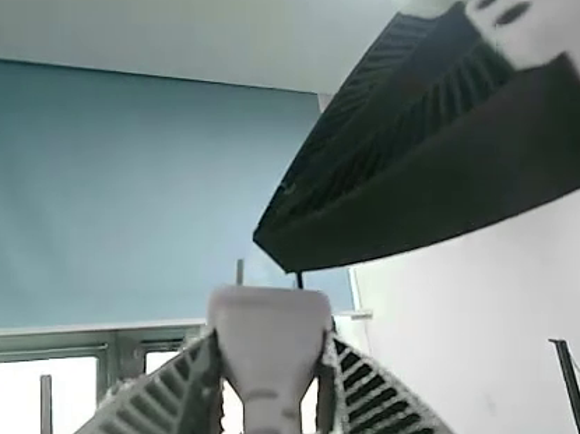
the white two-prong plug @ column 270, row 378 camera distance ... 12 centimeters
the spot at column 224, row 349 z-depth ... 12 centimeters
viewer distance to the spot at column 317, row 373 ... 12 centimeters
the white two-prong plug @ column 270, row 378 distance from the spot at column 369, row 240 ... 3 centimeters
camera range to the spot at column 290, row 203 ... 14 centimeters
